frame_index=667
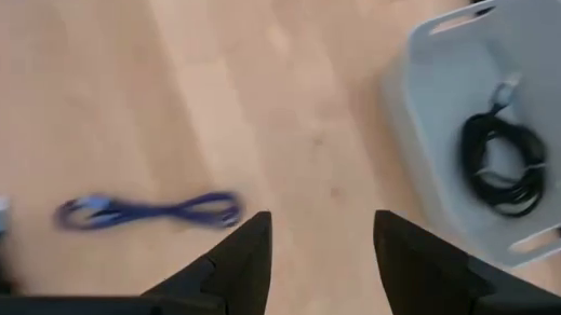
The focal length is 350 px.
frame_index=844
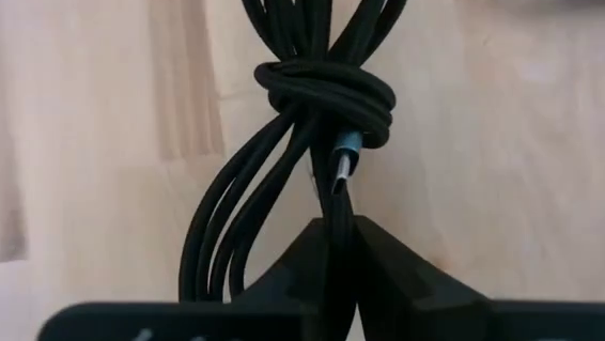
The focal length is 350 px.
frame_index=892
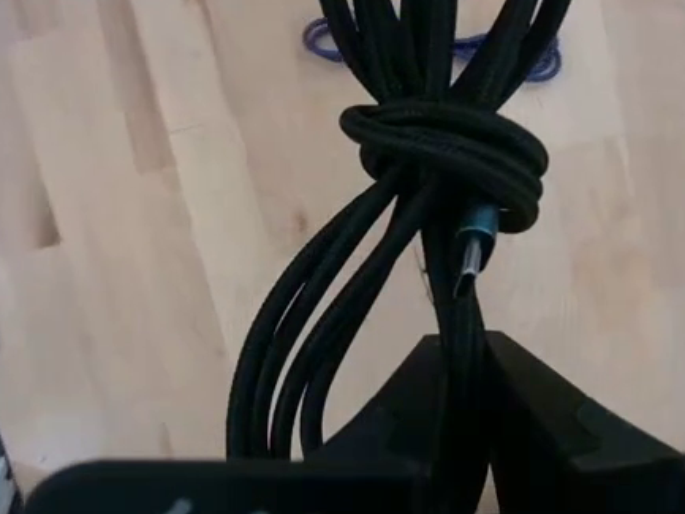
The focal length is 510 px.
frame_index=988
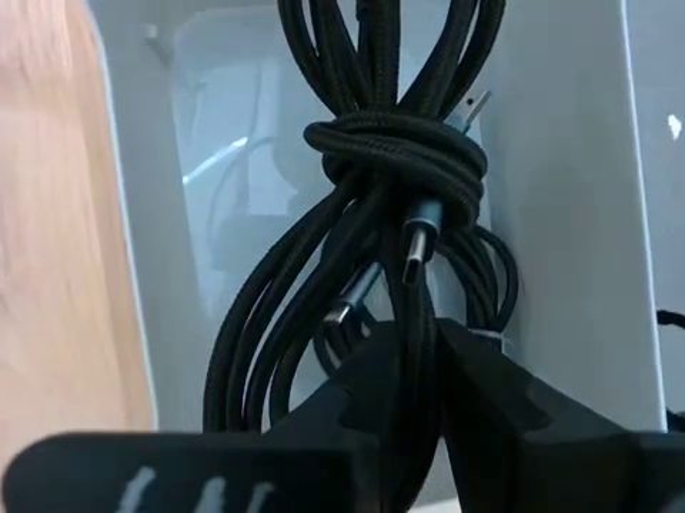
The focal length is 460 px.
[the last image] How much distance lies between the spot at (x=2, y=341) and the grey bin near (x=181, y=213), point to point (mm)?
78 mm
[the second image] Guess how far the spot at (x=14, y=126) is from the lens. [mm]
153 mm
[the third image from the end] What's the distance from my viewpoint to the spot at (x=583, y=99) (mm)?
119 mm
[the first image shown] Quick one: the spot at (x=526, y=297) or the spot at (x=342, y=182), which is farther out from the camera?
the spot at (x=342, y=182)
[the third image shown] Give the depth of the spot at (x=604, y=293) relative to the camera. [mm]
305 mm
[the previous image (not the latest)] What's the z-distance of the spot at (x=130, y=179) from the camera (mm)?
357 mm
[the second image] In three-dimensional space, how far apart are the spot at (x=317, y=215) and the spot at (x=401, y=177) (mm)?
34 mm
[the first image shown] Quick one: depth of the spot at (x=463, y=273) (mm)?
64 mm
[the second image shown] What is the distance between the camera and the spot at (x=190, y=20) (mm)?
141 mm
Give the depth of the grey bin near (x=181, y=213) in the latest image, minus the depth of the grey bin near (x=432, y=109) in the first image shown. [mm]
-151 mm
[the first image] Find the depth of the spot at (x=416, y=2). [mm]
338 mm
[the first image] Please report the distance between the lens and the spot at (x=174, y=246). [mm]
305 mm
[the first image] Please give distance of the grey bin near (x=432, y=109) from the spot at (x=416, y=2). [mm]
106 mm
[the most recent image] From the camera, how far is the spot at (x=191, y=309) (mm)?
179 mm
